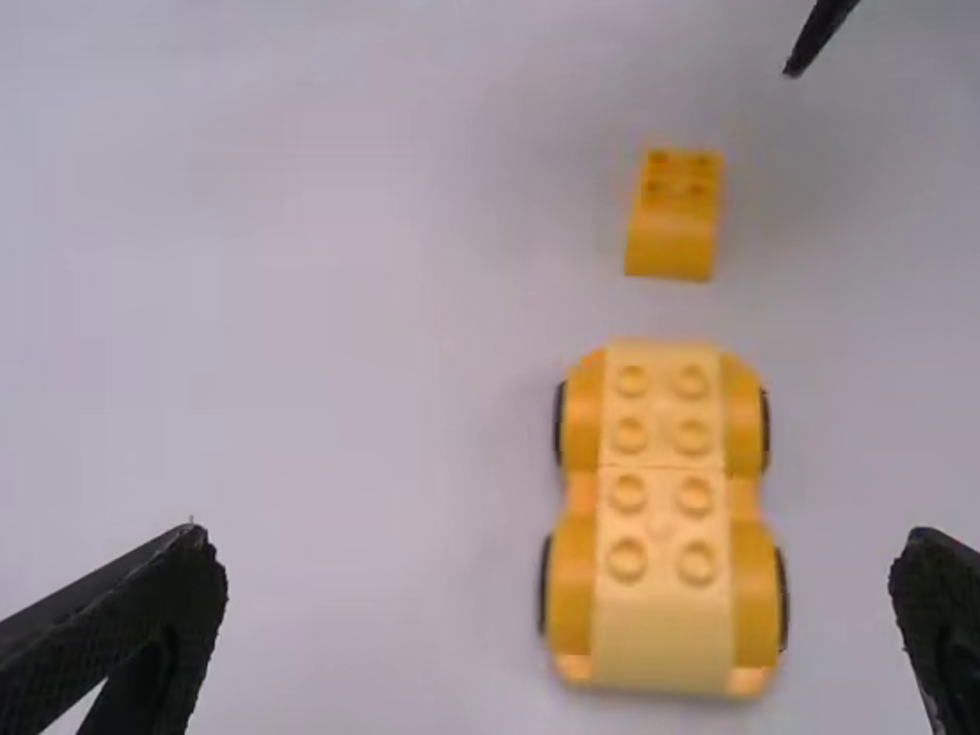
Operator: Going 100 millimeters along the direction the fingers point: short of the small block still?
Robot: yes
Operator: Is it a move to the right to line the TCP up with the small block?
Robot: yes
